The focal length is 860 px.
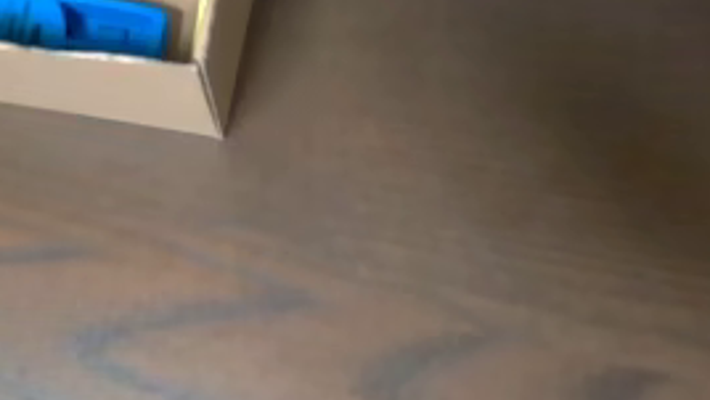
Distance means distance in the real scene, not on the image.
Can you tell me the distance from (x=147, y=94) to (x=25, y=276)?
11.4cm

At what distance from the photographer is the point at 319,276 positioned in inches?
16.12

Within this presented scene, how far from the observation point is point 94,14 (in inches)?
16.10

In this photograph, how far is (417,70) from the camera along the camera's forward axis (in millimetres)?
435

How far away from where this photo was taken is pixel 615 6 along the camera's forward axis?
44.8 cm

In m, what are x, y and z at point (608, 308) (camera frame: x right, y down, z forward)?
(0.109, 0.049, 0.415)

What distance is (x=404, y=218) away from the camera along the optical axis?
0.418 meters

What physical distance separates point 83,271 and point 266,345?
0.095 m

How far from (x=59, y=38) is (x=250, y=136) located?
0.103 m

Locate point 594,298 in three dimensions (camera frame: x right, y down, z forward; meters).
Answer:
(0.104, 0.045, 0.416)

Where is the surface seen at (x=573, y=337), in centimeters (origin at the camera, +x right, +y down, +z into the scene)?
(9.4, 6.2, 41.2)

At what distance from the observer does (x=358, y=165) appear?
423 mm

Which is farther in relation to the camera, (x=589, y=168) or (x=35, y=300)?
(x=589, y=168)

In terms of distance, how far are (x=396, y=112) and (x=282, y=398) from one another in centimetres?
14.6

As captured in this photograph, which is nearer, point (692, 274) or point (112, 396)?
point (112, 396)

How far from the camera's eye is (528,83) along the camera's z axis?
17.20 inches

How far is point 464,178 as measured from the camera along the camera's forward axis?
42.4 centimetres

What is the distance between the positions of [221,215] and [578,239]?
0.163 metres

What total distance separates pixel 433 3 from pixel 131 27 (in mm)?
147

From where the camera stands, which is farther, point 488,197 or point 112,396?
point 488,197

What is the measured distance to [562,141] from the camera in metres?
0.432
